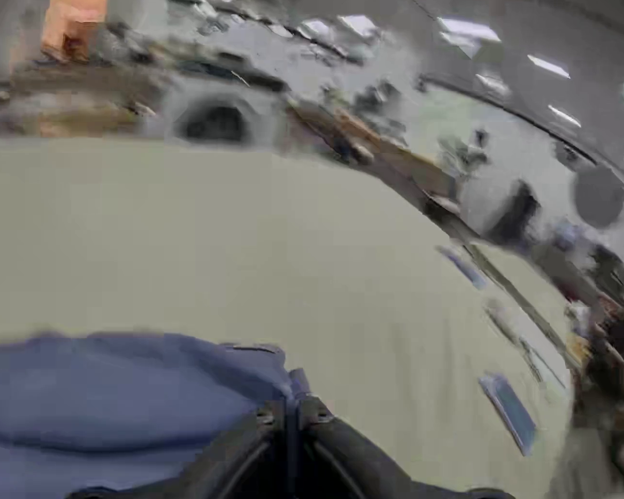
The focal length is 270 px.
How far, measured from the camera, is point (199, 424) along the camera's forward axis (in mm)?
132

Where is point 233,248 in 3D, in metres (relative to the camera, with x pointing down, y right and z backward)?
(-0.002, -0.112, -0.382)

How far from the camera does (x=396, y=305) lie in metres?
0.427

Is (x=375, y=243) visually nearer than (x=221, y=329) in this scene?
No

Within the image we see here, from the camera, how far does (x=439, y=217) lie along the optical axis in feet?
12.200

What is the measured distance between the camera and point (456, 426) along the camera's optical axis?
0.268m

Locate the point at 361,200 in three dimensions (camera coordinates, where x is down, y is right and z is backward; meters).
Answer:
(-0.148, 0.150, -0.818)

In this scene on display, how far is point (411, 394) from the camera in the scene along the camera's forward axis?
0.941ft

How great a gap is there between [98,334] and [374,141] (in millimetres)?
1813

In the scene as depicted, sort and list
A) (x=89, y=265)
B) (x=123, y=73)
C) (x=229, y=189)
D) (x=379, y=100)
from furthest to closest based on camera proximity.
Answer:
1. (x=379, y=100)
2. (x=123, y=73)
3. (x=229, y=189)
4. (x=89, y=265)

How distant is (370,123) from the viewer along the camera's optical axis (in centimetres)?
408.6

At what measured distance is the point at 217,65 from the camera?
100.7cm

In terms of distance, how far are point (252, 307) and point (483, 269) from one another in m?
0.854

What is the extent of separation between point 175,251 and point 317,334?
20.8 cm

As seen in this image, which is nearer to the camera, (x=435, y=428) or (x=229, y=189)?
(x=435, y=428)

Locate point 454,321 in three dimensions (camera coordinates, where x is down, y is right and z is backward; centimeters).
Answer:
(12.9, 27.2, -46.4)

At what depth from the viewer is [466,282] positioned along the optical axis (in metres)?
0.647

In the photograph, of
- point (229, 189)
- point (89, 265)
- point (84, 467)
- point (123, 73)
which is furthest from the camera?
point (123, 73)

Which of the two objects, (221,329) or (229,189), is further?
(229,189)

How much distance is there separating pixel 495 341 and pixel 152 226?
2.173 feet

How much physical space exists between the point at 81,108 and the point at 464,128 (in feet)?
17.139

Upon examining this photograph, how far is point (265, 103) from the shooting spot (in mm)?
1233

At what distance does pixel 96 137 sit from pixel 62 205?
41.3cm
